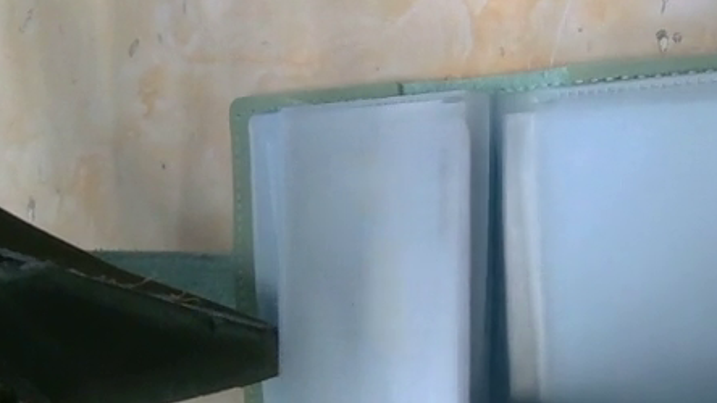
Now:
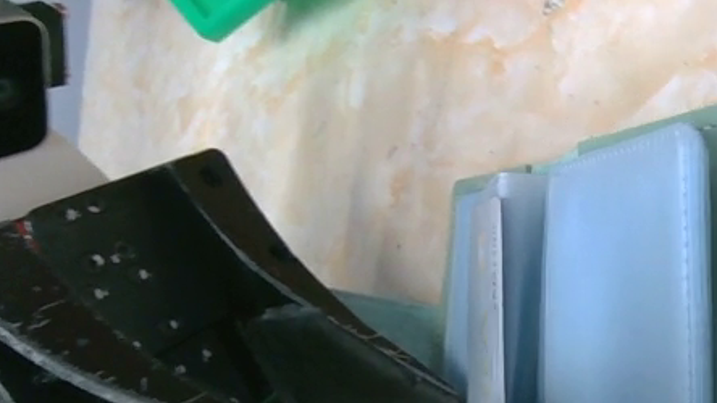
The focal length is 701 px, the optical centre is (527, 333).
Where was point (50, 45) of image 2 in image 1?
out of view
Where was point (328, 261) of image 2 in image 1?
[73, 191]
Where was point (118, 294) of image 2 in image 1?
out of view
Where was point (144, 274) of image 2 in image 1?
out of view
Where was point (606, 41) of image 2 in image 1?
out of view
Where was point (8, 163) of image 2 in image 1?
out of view
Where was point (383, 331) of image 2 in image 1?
[161, 269]
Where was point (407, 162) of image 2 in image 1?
[156, 58]
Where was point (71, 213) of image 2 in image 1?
out of view
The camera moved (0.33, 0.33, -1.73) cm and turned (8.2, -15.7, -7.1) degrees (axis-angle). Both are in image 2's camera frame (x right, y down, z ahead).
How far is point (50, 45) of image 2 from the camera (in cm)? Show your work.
Match in image 1: out of view, so can't triangulate
Depth ~ 19.4 cm
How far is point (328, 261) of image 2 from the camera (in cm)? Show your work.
Match in image 1: (73, 191)
Lens distortion: small
Corrected for the turn = (73, 191) rotated by (-8.2, 15.7, 7.1) degrees = (327, 268)
Disparity in y = 268 - 261 = 7 px, too small to triangulate
Depth ~ 29.0 cm
